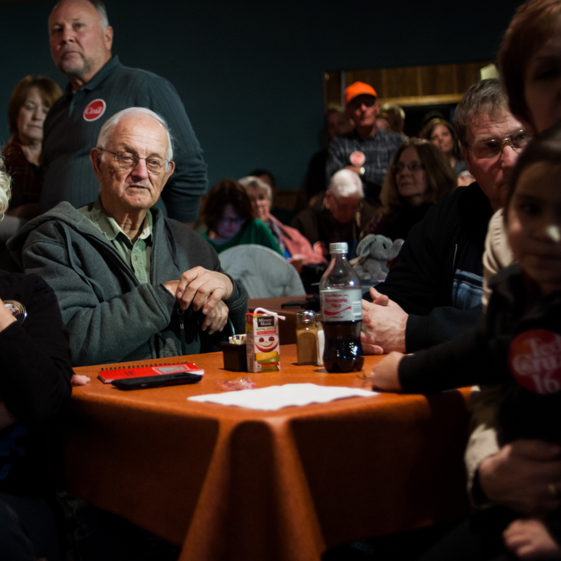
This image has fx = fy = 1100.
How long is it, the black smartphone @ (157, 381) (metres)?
Roughly 0.16 m.
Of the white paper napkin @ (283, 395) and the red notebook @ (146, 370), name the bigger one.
The white paper napkin.
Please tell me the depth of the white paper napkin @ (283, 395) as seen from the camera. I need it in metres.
Roughly 1.77 m.
